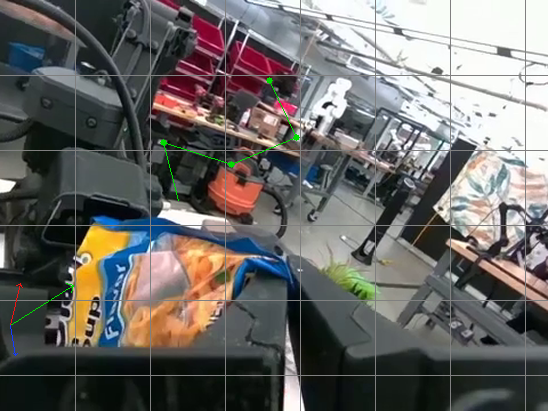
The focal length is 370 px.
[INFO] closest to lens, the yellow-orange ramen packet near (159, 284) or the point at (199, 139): yellow-orange ramen packet near (159, 284)
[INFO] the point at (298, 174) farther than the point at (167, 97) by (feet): 2.6
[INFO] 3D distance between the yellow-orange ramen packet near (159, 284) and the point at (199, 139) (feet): 10.6
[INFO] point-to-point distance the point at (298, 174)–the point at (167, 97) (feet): 5.1
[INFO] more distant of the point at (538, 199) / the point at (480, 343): point at (538, 199)
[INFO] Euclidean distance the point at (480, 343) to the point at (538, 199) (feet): 6.2
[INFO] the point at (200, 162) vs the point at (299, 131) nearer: point at (200, 162)
